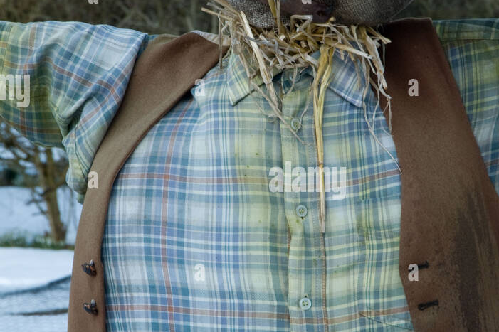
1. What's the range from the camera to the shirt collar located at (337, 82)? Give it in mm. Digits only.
1467
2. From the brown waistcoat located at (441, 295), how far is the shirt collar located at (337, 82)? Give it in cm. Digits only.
24.9
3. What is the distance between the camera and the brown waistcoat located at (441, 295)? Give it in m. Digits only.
1.432
